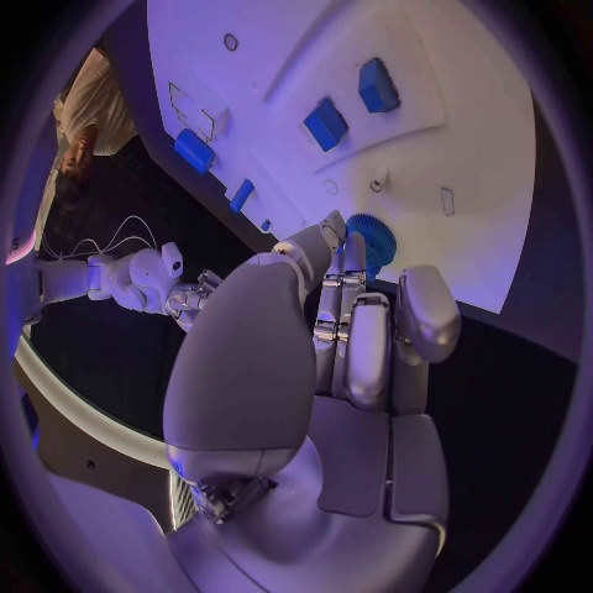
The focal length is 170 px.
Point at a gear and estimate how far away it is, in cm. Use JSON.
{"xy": [368, 241], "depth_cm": 15.3}
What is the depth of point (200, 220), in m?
0.652
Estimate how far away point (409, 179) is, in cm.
9.2
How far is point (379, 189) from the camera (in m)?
0.101
